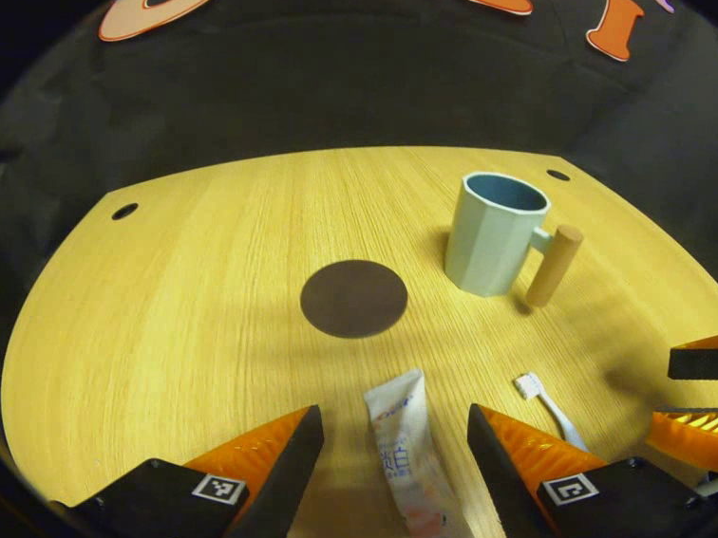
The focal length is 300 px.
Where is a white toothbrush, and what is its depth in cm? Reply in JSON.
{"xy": [531, 383], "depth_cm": 22.0}
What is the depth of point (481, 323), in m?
0.279
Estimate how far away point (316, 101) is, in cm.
50.9
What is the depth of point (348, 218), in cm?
40.4
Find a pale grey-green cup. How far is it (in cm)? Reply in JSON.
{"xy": [501, 236], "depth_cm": 24.4}
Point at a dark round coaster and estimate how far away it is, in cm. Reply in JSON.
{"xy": [353, 295], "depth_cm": 29.5}
